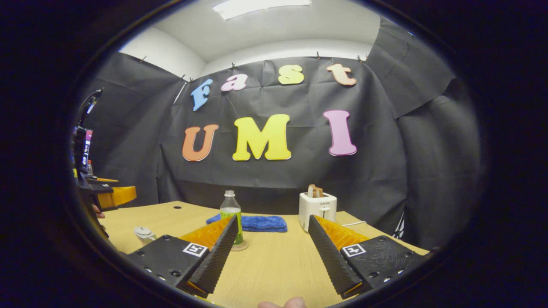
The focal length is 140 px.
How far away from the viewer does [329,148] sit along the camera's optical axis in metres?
0.703

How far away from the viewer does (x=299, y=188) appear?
0.712 m

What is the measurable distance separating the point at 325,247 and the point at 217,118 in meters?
1.083

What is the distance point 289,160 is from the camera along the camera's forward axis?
75.7 cm

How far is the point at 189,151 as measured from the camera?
0.927 meters

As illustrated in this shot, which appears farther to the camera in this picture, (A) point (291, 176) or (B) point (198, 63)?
(B) point (198, 63)

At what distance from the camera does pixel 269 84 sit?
3.098 feet

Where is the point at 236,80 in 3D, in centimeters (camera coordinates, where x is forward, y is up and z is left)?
(103.9, 79.6, 35.0)

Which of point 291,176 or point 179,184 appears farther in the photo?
point 179,184

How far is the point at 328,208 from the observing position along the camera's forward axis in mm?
437

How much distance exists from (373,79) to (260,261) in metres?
1.383

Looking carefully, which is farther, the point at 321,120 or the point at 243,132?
the point at 243,132

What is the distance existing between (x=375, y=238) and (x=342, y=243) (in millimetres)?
27

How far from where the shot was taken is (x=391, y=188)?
558 millimetres

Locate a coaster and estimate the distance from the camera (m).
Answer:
(239,247), 0.333 m

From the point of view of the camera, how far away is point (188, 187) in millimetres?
854

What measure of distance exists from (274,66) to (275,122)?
0.734 m

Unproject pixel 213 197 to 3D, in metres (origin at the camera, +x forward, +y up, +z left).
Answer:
(0.803, -0.301, 0.403)
